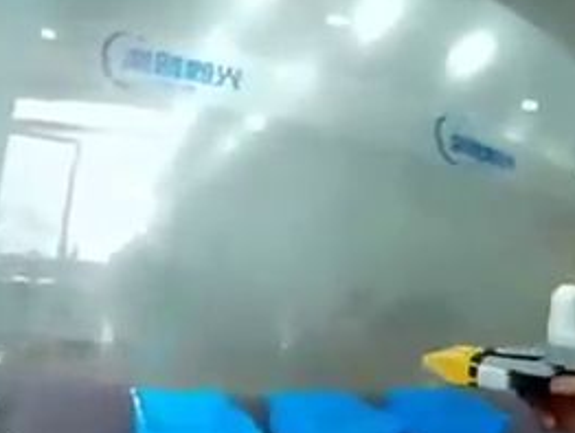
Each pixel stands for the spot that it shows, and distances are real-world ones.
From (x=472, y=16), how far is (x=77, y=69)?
85.1 centimetres

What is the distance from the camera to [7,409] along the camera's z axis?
0.515 metres

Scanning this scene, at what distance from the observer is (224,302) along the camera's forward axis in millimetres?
737

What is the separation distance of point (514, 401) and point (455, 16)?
2.903 feet

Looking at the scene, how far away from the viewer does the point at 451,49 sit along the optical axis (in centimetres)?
94.5

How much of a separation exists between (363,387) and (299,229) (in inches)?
12.59

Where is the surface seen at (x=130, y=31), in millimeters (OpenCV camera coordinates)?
(-266, -320, 709)

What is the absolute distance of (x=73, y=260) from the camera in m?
0.658

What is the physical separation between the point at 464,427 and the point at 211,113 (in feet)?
1.996

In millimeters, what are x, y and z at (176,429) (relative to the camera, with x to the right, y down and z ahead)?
(-140, 246, 502)

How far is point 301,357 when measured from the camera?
2.549 ft

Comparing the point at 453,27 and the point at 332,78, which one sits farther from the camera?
the point at 453,27

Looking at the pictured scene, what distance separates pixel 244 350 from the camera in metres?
0.742

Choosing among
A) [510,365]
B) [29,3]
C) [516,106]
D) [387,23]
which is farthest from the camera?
[516,106]

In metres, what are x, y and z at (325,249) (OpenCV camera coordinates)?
(0.067, 0.057, 0.807)

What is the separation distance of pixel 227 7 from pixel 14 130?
40.7cm

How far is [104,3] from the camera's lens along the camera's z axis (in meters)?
0.695

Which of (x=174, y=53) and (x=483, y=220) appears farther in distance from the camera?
(x=483, y=220)

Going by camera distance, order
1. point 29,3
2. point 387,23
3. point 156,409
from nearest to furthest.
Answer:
point 156,409
point 29,3
point 387,23

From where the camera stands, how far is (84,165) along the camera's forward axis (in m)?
0.675

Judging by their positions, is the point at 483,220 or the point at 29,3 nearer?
the point at 29,3

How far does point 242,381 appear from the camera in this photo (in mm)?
736

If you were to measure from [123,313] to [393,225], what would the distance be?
507 millimetres
